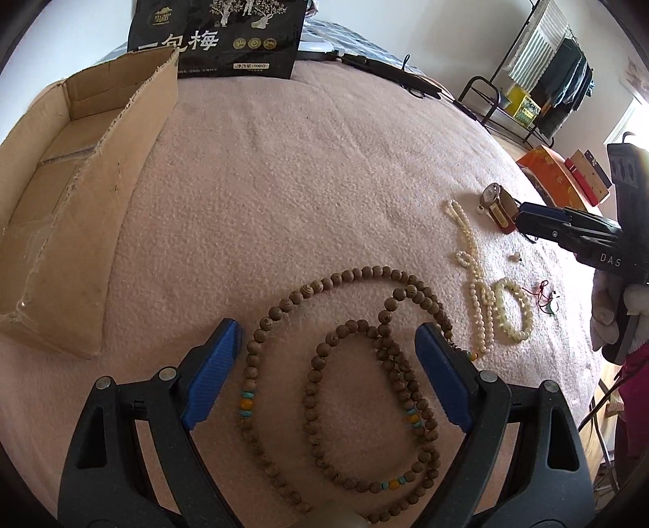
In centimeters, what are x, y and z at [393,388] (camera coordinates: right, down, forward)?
(3.6, 6.9, 11.4)

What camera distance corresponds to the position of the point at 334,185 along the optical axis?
175 millimetres

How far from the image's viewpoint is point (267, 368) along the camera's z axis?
0.346 ft

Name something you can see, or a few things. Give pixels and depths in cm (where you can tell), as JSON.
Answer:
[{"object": "pink blanket", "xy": [283, 182], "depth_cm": 16.4}, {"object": "clothes rack", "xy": [548, 81]}, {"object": "open cardboard box", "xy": [61, 203]}, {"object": "long wooden bead necklace", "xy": [349, 366]}]

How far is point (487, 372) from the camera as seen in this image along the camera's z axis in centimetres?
6.9

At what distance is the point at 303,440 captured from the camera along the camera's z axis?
0.09 metres

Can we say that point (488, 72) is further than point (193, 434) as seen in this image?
Yes

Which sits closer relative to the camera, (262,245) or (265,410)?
(265,410)

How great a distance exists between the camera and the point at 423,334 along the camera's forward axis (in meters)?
0.10

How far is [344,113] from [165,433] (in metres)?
0.29

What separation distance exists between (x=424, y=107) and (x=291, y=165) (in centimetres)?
32.4

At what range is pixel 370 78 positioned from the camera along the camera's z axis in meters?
0.36

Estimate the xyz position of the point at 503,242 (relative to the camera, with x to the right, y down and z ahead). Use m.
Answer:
(0.185, -0.014, 0.211)

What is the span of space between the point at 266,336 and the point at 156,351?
5.7 cm

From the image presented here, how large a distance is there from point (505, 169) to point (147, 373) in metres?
0.50

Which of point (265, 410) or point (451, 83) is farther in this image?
point (451, 83)

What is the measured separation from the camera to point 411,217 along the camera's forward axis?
0.599 feet

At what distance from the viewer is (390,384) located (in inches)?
4.55
